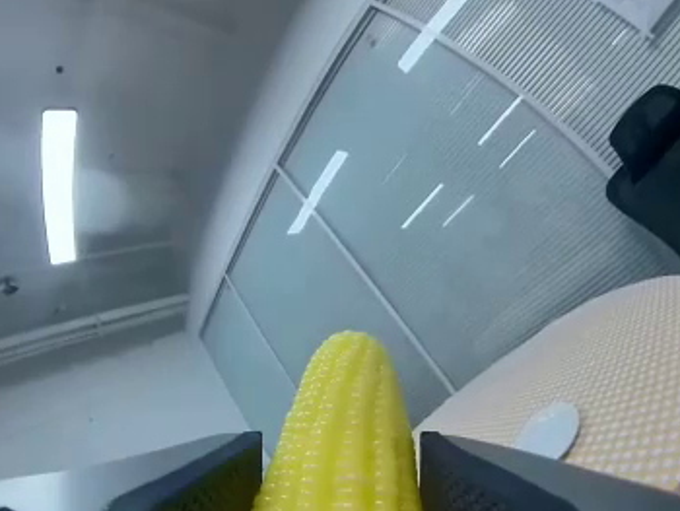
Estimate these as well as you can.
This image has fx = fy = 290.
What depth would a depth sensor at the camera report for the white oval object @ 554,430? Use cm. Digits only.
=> 39.7
